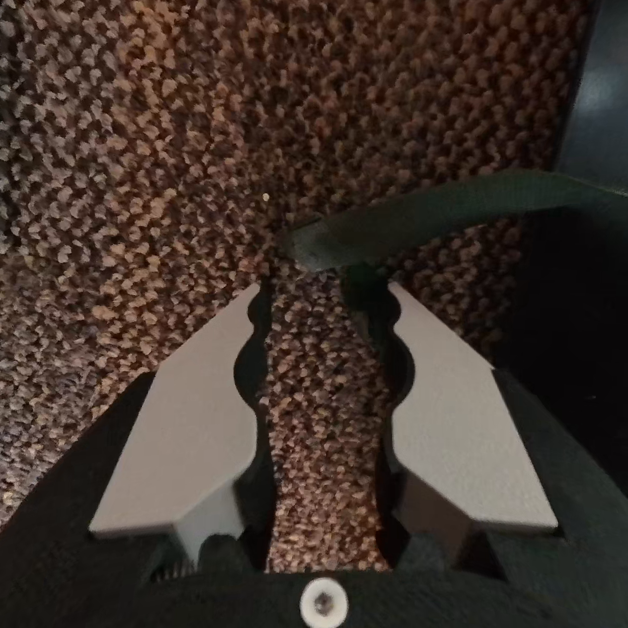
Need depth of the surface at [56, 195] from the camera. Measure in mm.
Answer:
155 mm
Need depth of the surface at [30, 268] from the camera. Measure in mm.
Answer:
159 mm
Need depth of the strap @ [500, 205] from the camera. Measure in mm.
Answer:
124 mm
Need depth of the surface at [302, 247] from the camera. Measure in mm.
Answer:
147 mm
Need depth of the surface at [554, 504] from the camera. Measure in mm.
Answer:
63 mm
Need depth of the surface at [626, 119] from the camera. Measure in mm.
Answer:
116 mm
